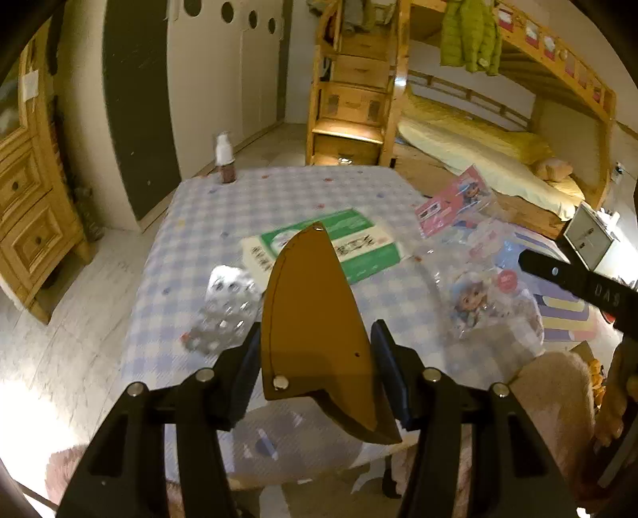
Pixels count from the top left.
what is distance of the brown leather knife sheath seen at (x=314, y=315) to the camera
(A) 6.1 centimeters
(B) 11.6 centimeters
B

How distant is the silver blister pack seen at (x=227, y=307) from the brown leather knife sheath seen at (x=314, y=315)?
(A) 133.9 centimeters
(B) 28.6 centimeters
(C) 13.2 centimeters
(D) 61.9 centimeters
C

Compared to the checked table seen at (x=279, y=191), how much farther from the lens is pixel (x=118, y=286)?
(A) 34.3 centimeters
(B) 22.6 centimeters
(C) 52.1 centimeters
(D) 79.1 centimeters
A

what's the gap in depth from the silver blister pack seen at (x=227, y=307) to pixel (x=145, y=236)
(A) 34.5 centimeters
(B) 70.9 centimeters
B

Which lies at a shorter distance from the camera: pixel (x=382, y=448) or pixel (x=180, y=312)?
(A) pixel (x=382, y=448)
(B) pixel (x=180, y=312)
A

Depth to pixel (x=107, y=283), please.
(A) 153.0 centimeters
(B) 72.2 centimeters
B

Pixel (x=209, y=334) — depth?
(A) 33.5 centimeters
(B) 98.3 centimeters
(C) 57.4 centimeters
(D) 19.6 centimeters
D

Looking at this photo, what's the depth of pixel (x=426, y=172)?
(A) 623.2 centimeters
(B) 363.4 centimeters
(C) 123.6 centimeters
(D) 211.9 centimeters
C

